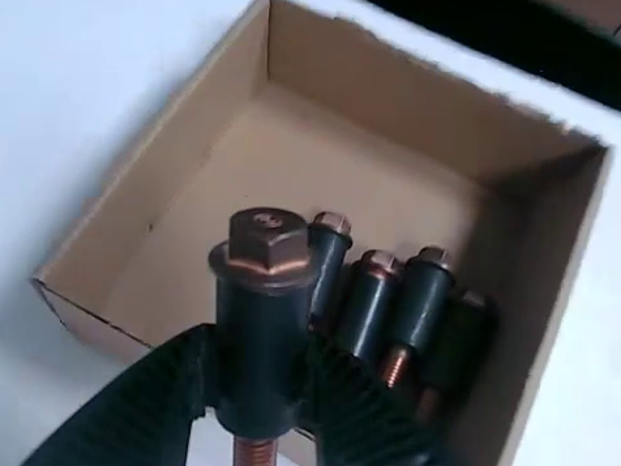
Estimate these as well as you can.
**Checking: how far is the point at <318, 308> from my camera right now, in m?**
About 0.222 m.

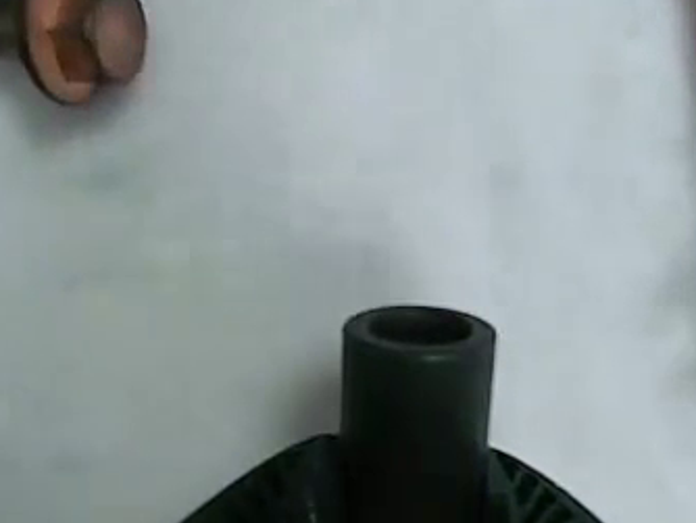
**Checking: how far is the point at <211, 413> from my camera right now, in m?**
About 0.147 m.

